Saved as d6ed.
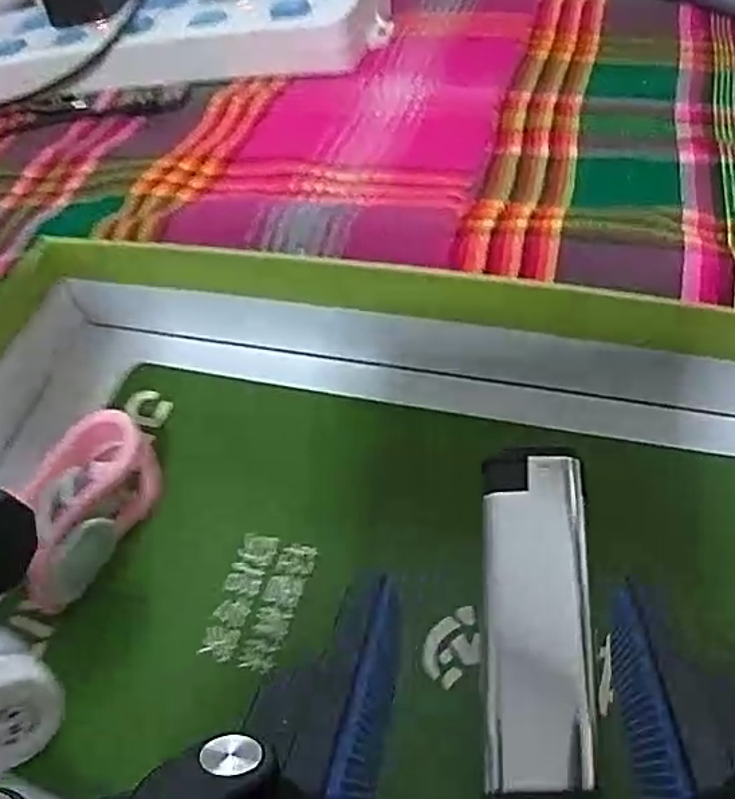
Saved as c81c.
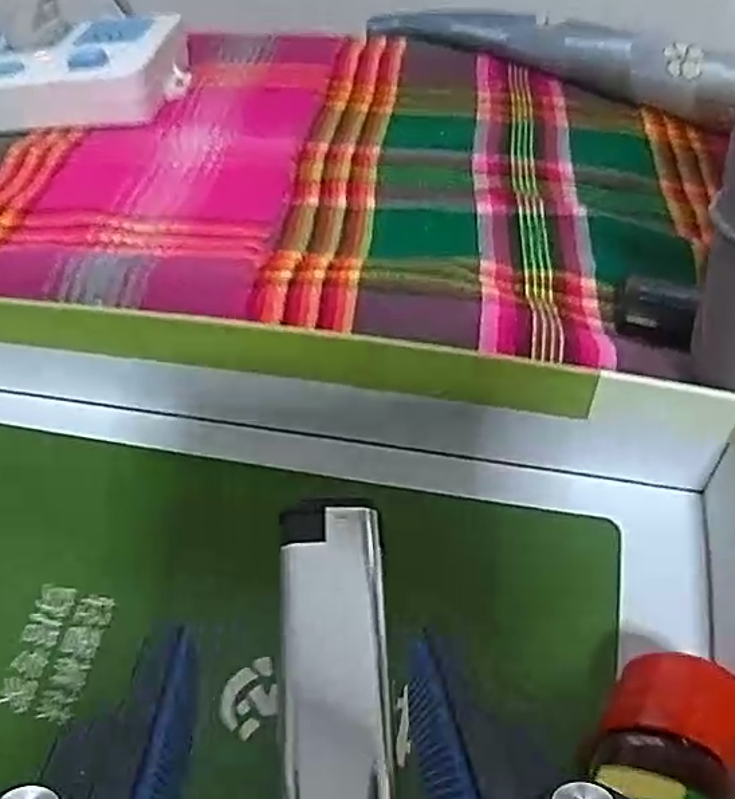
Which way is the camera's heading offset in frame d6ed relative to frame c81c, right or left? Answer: left
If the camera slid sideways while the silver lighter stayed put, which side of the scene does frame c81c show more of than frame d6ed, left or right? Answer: right
